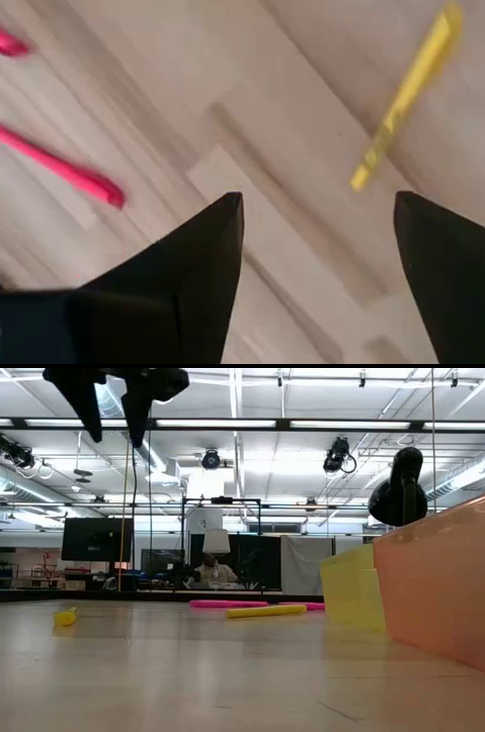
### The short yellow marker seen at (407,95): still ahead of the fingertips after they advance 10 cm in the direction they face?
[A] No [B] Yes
B

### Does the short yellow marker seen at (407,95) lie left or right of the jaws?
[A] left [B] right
B

